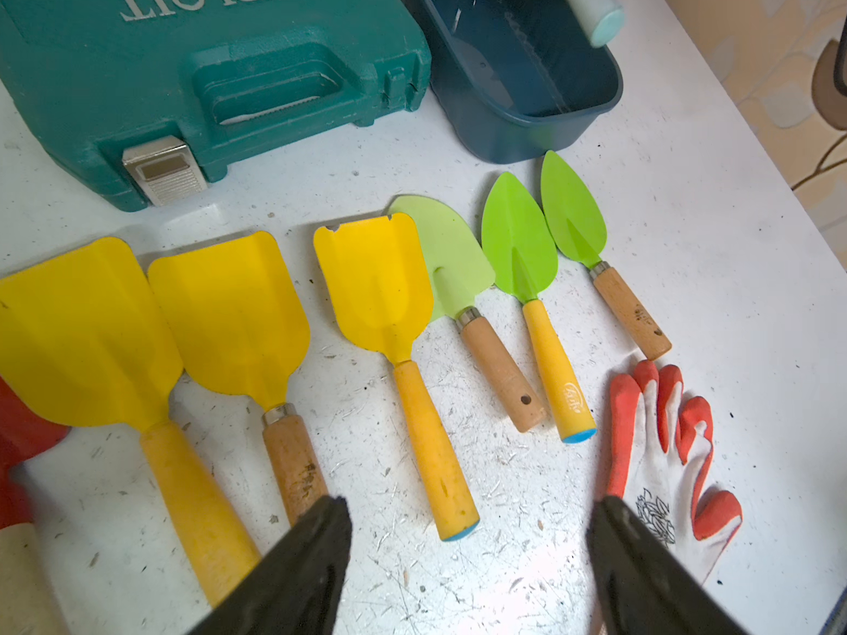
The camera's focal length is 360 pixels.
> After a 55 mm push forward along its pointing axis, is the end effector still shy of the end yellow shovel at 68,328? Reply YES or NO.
YES.
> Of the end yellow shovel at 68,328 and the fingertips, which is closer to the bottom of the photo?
The fingertips.
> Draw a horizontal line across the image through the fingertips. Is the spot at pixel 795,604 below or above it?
Below.
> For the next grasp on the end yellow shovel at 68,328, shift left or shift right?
Left.
